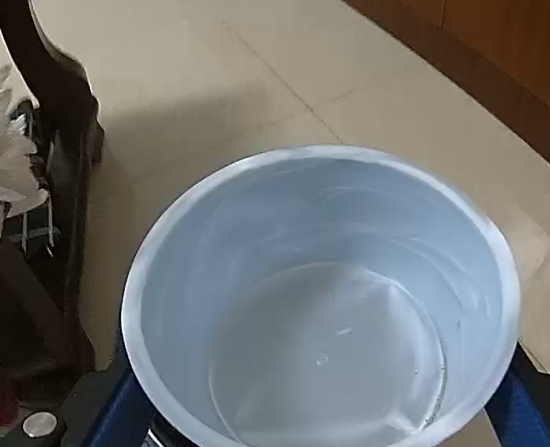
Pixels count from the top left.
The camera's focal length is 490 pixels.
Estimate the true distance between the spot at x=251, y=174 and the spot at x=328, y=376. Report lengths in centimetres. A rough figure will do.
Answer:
6 cm
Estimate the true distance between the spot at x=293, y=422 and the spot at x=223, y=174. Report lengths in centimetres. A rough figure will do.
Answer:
7 cm
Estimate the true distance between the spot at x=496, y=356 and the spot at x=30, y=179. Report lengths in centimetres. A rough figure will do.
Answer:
15 cm
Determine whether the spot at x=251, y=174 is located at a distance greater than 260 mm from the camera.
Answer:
no
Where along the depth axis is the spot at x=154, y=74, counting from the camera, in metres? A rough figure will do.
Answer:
0.96 m
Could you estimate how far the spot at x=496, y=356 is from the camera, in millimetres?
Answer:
85 mm
